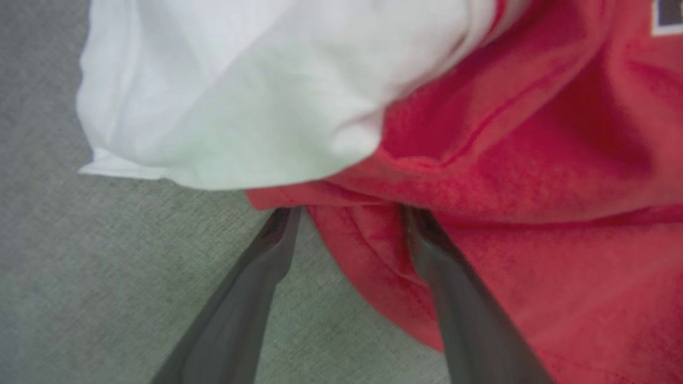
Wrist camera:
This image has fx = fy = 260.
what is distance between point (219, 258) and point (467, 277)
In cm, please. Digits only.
7.9
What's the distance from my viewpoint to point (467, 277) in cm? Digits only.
6.7
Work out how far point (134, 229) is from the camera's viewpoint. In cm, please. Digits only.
8.7
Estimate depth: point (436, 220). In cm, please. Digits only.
8.8
